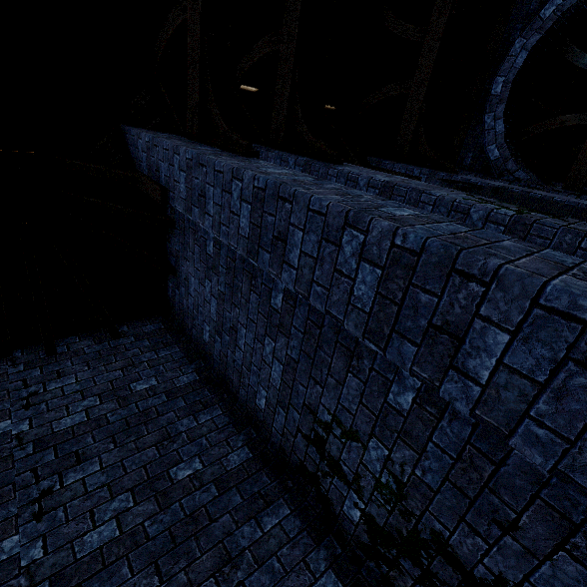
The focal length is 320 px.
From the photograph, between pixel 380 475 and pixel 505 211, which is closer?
pixel 380 475

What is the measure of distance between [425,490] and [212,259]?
3.48 metres

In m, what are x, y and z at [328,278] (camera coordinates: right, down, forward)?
(0.25, -0.12, 2.34)

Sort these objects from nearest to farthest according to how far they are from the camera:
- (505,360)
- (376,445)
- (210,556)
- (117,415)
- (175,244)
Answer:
1. (505,360)
2. (376,445)
3. (210,556)
4. (117,415)
5. (175,244)

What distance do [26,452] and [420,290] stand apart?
4.53 metres

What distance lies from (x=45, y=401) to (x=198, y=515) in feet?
8.56

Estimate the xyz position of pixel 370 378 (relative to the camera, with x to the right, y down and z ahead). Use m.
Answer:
(0.62, 0.68, 2.61)

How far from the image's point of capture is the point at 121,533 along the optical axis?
3.09 metres

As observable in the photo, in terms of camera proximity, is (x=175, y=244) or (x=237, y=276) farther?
(x=175, y=244)

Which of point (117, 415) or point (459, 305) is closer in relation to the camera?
point (459, 305)

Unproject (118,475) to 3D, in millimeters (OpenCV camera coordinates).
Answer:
(-1960, 2023, 3543)

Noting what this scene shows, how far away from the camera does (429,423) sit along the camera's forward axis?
2274 mm

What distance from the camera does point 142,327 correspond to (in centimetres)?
587

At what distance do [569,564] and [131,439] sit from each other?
13.5 feet

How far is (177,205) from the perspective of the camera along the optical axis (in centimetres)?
425

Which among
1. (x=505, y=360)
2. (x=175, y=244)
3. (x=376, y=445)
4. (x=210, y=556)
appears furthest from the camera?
(x=175, y=244)

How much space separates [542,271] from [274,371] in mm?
2782

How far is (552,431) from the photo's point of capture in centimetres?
147

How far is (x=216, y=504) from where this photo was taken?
11.4ft

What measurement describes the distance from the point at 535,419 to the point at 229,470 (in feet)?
11.0

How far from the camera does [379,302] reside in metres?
2.04

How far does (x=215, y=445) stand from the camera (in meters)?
4.06

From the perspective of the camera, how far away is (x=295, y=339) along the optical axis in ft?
10.7
